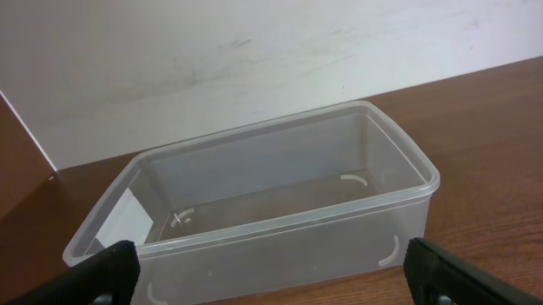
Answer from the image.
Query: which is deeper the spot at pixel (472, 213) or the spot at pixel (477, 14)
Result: spot at pixel (477, 14)
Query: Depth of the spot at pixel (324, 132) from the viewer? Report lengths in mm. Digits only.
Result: 367
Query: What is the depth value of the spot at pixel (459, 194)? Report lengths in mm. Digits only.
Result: 317
